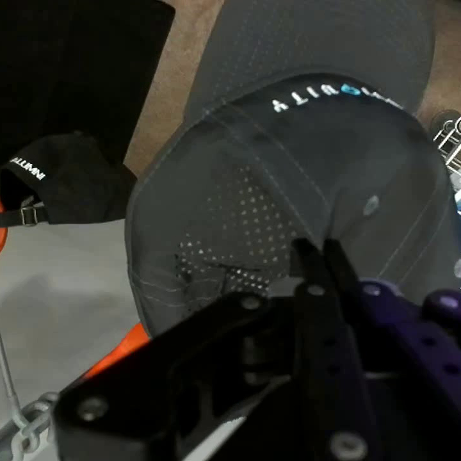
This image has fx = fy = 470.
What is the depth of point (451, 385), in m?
0.09
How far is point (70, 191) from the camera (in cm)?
54.5
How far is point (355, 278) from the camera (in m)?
0.14
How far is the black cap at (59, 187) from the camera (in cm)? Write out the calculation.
True size ≈ 10.9 cm
Endpoints: (57, 135), (61, 223)
Size in pixels = sqrt((61 - 57)^2 + (223 - 135)^2) = 88 px
Distance = focal length * true size / size in pixels = 470 * 10.9 / 88 = 58.2 cm
